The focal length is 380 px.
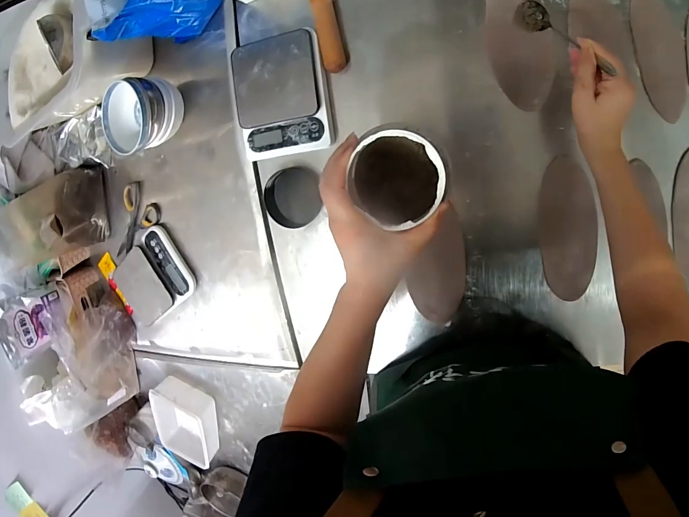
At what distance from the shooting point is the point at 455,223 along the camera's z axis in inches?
19.75

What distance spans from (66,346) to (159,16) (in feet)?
2.148

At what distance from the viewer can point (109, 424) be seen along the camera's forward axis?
773mm

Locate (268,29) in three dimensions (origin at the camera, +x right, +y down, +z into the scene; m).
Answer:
(-0.122, -0.348, 0.497)

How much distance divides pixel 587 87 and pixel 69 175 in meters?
0.837

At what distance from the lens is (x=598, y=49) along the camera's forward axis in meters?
0.275

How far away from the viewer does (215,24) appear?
0.492m

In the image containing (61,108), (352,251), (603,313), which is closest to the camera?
(352,251)

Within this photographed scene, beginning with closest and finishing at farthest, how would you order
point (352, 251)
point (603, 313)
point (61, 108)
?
1. point (352, 251)
2. point (603, 313)
3. point (61, 108)

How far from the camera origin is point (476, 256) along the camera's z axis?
1.678ft

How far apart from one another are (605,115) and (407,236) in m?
0.229

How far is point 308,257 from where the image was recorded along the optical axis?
59.7cm

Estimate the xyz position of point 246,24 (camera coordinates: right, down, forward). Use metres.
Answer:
(-0.158, -0.359, 0.496)

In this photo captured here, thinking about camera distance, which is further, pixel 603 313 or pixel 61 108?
pixel 61 108

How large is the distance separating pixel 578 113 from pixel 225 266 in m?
0.568

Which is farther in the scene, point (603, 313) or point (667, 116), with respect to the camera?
point (603, 313)

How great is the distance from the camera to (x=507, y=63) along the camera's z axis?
0.409 metres

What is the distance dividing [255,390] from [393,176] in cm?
54.0

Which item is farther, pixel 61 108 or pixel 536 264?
pixel 61 108

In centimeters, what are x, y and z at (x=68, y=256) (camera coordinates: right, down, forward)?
(-62.5, -0.9, 69.2)

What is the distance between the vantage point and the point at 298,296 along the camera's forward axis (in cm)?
61.9

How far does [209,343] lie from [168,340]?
12.4 cm

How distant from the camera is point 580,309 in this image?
0.480 meters
